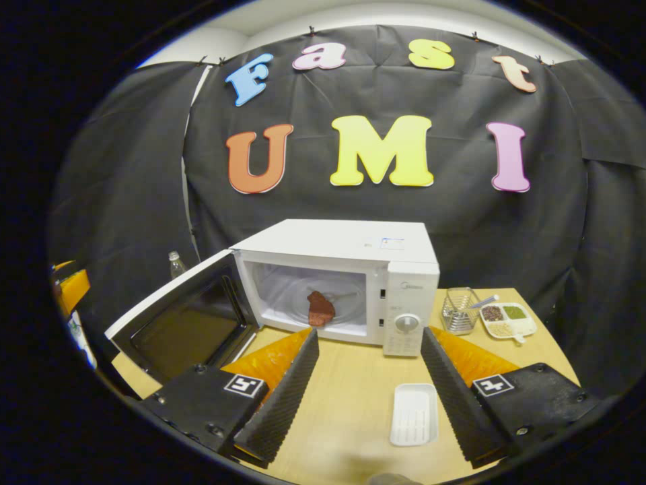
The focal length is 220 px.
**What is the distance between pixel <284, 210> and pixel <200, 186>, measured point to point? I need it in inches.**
20.2in

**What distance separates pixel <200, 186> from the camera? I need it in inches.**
35.5in

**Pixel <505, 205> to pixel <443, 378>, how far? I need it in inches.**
30.4in

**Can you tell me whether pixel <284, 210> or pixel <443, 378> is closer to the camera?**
pixel <443, 378>

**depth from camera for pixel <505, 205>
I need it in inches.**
21.4in

